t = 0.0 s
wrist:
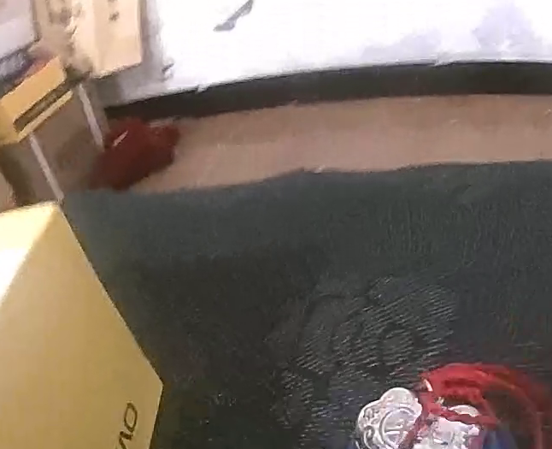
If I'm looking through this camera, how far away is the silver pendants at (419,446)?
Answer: 17.9 cm
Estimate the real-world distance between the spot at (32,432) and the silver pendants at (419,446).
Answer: 14.1 cm
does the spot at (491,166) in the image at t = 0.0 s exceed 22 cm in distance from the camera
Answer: yes
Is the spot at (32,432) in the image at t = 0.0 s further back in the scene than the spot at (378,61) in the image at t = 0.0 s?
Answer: no
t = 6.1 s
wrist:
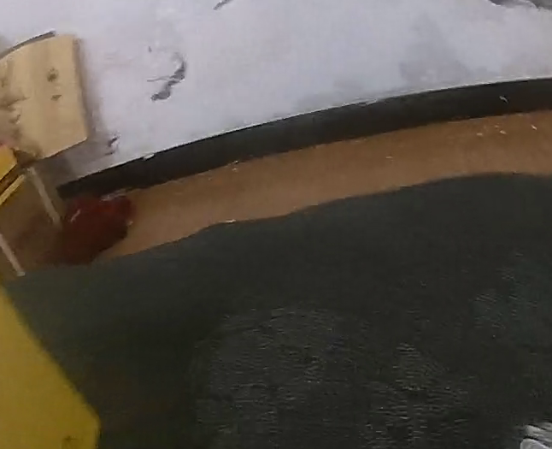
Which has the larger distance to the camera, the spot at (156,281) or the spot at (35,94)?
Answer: the spot at (35,94)
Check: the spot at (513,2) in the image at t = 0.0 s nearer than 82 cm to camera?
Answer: no
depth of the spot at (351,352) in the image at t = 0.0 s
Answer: 22.7 cm
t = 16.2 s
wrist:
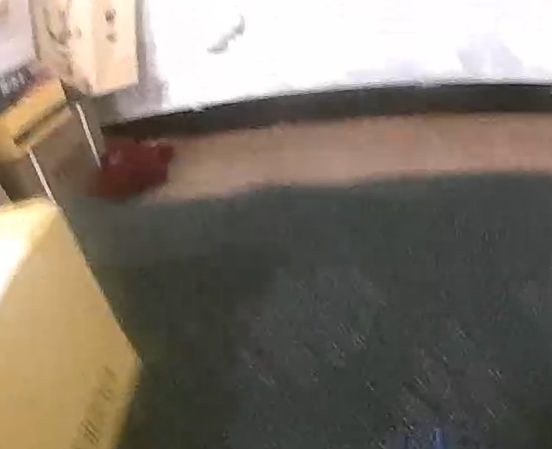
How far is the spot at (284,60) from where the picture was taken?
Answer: 151.5 cm
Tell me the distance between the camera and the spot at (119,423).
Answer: 24.3 cm
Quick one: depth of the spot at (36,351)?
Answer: 19.1 cm
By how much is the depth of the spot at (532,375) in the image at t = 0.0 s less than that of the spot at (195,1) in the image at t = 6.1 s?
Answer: 118.8 cm
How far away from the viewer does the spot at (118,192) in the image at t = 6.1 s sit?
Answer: 171.5 cm
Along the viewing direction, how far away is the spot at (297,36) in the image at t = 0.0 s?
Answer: 144.3 cm
